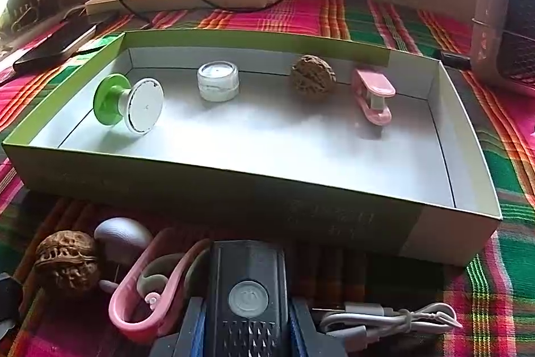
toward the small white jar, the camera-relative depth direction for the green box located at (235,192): farther
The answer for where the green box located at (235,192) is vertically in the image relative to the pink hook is up.
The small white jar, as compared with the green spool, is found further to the right in the image.
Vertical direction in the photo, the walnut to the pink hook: down.
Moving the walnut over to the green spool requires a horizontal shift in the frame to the left.
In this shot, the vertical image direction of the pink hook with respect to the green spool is down.
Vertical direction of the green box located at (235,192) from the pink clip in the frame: down
